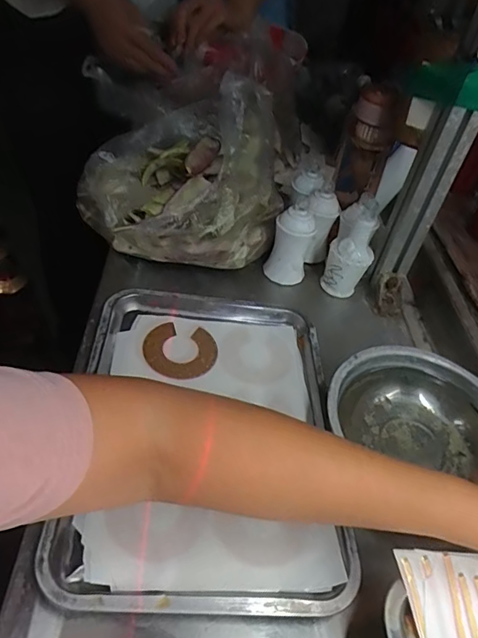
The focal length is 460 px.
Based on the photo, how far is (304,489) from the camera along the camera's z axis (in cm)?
27.9

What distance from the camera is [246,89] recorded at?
24.85 inches

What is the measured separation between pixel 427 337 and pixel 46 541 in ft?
1.839

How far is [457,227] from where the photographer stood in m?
0.827

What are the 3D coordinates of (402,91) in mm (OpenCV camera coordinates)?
(201, -280, 573)

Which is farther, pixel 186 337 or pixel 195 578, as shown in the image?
pixel 186 337

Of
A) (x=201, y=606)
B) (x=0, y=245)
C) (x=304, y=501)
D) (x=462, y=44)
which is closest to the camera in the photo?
(x=304, y=501)

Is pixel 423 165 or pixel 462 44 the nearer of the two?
pixel 462 44

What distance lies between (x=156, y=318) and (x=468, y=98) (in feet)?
1.396

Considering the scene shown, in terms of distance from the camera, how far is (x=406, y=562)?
34.7cm

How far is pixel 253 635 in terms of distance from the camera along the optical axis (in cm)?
35.9

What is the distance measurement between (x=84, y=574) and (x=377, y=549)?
24.3 centimetres

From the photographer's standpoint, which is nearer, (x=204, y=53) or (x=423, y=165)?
(x=423, y=165)

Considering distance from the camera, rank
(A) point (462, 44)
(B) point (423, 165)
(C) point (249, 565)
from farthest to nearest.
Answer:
(B) point (423, 165), (A) point (462, 44), (C) point (249, 565)

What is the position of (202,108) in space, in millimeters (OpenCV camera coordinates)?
(-55, -321, 710)

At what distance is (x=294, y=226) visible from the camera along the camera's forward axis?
2.035 ft

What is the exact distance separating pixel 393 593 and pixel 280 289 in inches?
16.19

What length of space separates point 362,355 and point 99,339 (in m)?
0.297

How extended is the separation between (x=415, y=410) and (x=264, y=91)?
0.488 meters

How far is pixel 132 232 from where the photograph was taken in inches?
23.65

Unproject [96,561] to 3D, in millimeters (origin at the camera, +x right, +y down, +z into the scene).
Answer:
(-113, 191, 367)

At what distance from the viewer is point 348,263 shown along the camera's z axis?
0.626 m

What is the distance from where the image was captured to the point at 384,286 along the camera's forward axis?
26.28 inches
